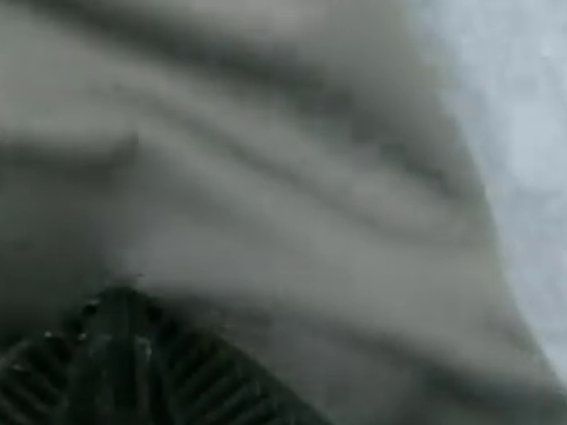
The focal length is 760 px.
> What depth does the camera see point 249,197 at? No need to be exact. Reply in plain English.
The estimated depth of point 249,197 from the camera is 13 centimeters.
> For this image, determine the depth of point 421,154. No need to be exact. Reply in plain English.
From the lens, point 421,154 is about 13 centimeters away.
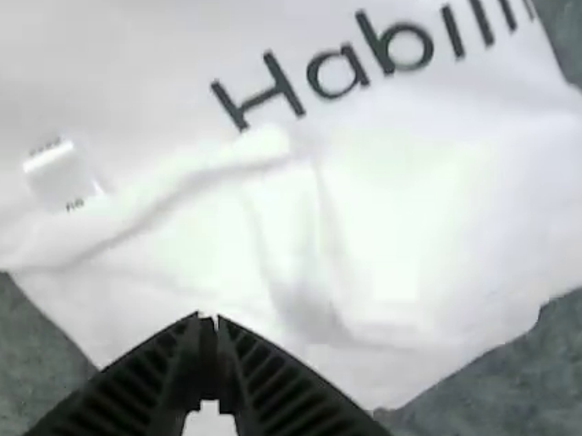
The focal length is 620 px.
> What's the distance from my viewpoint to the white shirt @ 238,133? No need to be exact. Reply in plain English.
Along the camera's viewing axis, the white shirt @ 238,133 is 17 centimeters out.
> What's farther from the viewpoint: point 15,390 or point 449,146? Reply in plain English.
Between point 15,390 and point 449,146, the object deeper in the scene is point 15,390.
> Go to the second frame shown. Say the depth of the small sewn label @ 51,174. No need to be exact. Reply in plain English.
The estimated depth of the small sewn label @ 51,174 from the camera is 17 centimeters.
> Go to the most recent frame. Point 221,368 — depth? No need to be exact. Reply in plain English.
From the look of it, point 221,368 is 12 centimeters from the camera.
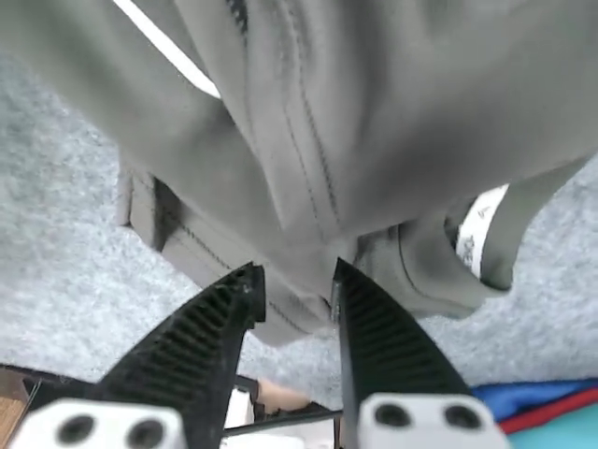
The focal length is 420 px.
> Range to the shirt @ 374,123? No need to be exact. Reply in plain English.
The depth of the shirt @ 374,123 is 13 centimeters.
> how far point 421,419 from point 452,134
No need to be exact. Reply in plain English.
The real-world distance between point 421,419 and point 452,134 is approximately 9 centimeters.
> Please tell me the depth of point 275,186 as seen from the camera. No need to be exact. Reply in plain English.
The camera is separated from point 275,186 by 14 centimeters.
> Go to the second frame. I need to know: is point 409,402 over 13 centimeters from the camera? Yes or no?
yes
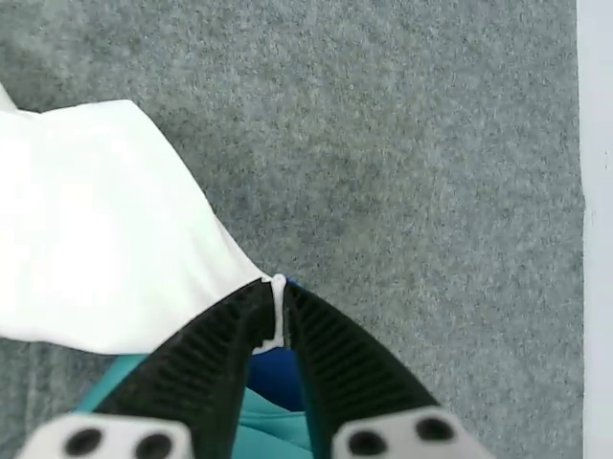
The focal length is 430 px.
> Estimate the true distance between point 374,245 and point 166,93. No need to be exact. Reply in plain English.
The estimated distance from point 166,93 to point 374,245 is 15 centimeters.
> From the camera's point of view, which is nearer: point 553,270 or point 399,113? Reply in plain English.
Between point 553,270 and point 399,113, the one that comes first in depth is point 399,113.
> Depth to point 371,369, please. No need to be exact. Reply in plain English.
In this image, the depth of point 371,369 is roughly 9 centimeters.
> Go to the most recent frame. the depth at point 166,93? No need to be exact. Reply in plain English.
The depth at point 166,93 is 22 centimeters.
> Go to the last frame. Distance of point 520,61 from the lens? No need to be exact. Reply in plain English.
From the lens, point 520,61 is about 35 centimeters away.
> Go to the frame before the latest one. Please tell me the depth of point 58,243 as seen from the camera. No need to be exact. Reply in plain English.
The range from the camera to point 58,243 is 18 centimeters.
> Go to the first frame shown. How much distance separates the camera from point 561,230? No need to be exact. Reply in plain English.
From the look of it, point 561,230 is 14 centimeters from the camera.
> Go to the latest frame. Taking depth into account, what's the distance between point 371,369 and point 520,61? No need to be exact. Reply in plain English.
The vector from point 371,369 to point 520,61 has a length of 34 centimeters.
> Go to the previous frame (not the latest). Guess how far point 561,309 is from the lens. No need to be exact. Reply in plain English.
The depth of point 561,309 is 18 centimeters.
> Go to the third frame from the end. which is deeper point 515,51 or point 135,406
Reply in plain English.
Of point 515,51 and point 135,406, the camera is farther from point 515,51.
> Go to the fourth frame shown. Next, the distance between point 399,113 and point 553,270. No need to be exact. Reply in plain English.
From point 399,113 to point 553,270 it is 19 centimeters.
